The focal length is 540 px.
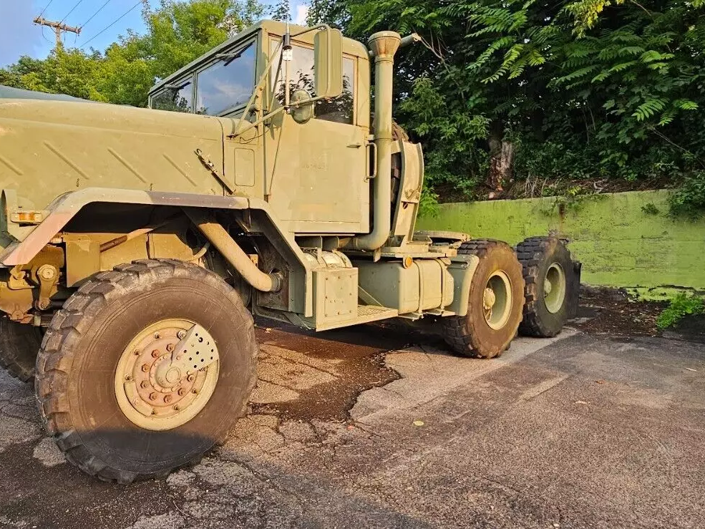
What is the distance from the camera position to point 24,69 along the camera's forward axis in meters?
26.2

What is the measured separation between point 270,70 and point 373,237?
164 centimetres

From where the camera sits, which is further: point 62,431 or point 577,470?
point 577,470

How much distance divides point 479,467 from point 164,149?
2.65 metres

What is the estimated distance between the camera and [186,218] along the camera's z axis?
3.42 metres

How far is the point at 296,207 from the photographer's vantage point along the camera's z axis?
13.4 feet

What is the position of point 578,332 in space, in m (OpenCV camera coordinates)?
(2.76, 0.84, 7.05)

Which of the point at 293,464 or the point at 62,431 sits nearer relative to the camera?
the point at 62,431

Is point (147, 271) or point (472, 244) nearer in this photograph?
point (147, 271)

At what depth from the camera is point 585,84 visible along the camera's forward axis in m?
10.0

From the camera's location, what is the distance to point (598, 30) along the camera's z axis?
10016 millimetres

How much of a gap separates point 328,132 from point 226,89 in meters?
0.88

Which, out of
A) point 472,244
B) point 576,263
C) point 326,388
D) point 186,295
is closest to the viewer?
point 186,295

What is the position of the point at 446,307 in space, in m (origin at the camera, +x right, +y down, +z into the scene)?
(0.86, 0.41, 5.22)

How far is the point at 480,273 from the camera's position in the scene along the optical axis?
17.9 ft

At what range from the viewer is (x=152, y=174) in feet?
10.8

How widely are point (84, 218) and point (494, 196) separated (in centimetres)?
934

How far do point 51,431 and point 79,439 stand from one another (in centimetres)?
13

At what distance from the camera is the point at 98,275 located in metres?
2.61

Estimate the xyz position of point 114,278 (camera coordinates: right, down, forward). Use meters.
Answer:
(-1.19, 0.07, 2.56)

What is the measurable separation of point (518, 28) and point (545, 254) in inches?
215

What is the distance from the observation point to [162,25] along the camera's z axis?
14.5 meters

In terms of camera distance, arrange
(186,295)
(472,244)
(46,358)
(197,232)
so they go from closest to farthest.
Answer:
(46,358)
(186,295)
(197,232)
(472,244)
